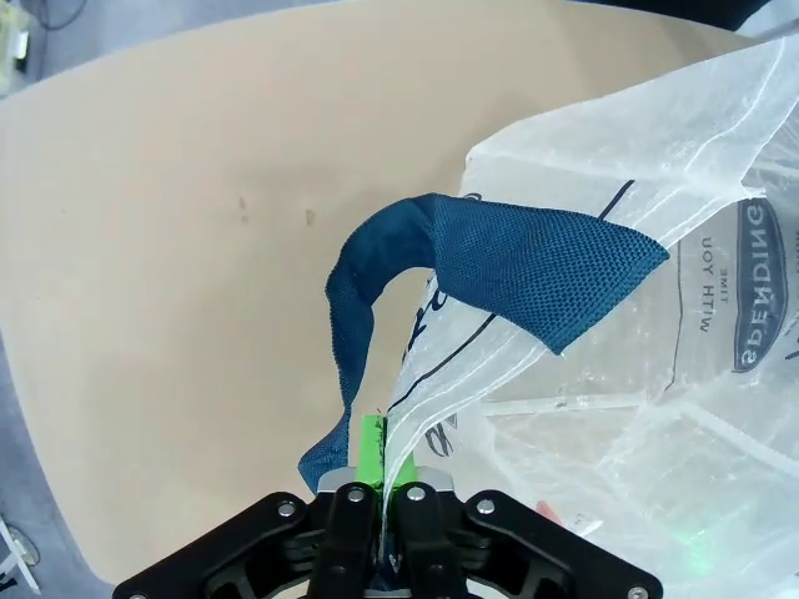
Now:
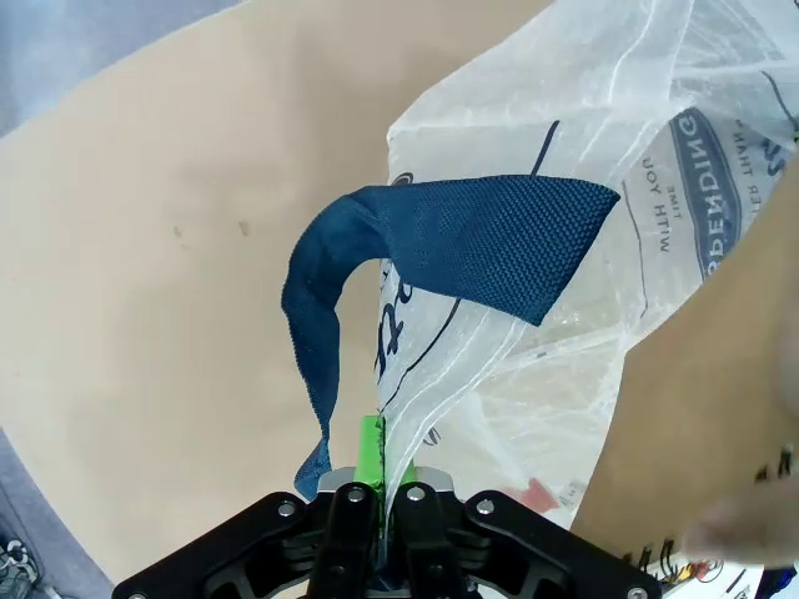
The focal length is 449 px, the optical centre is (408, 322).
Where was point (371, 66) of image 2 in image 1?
[461, 87]
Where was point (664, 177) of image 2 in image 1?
[720, 260]
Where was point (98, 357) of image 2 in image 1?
[120, 297]
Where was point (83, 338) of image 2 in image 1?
[110, 275]
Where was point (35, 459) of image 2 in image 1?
[28, 380]
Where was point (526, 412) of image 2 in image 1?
[532, 459]
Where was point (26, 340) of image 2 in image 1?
[53, 260]
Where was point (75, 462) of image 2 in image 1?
[67, 394]
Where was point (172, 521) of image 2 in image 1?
[148, 478]
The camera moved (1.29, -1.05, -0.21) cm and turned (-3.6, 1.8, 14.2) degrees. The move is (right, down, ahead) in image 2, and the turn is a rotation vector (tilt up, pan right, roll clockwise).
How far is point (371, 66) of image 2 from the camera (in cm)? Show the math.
In image 1: (461, 87)
Lens distortion: too large to triangulate
Depth by eye ~ 33.3 cm
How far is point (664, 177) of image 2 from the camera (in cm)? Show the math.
In image 1: (720, 260)
Lens distortion: too large to triangulate
Depth by eye ~ 23.7 cm
